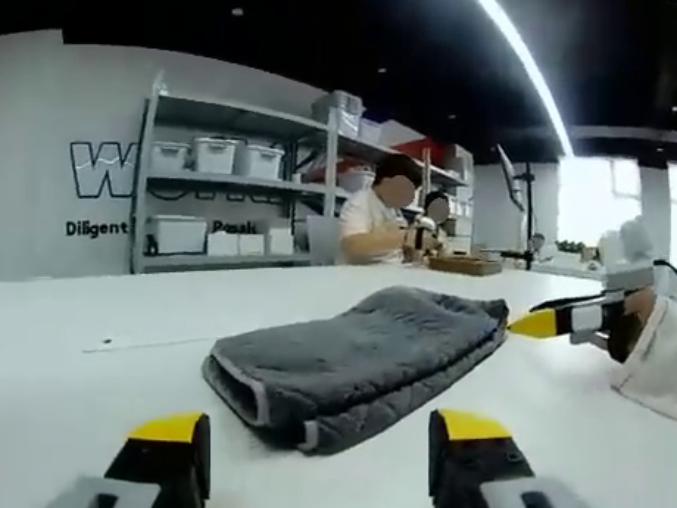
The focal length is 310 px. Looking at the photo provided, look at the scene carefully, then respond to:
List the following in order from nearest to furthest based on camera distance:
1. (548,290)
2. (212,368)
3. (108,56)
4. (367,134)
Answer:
1. (212,368)
2. (548,290)
3. (108,56)
4. (367,134)

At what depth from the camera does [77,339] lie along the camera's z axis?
248mm

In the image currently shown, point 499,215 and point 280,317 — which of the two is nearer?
point 280,317

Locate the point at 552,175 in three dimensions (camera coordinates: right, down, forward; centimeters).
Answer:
(434.2, -165.0, 505.9)

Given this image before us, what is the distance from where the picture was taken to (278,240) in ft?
8.670

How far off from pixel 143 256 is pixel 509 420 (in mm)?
2089

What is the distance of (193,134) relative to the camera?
2359mm

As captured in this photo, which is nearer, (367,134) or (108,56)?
(108,56)

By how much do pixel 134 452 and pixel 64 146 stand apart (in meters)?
2.733

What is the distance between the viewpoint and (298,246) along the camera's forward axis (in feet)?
9.852

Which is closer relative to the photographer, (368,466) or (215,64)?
(368,466)

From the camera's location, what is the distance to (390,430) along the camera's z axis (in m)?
0.173

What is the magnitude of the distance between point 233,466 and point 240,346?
0.122 meters

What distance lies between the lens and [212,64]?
2.423m

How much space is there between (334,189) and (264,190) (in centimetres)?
70.2

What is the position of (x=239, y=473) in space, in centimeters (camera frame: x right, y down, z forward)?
(-4.9, 11.0, 12.2)

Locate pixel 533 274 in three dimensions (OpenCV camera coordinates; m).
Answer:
(1.037, 0.088, 1.412)

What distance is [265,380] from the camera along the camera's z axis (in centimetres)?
16.7

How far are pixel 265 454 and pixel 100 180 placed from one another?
2.623 meters

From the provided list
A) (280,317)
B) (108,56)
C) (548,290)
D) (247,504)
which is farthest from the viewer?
(108,56)

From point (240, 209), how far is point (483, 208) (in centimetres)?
514.9

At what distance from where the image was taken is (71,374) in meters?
0.176

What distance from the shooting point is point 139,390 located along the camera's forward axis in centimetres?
18.2
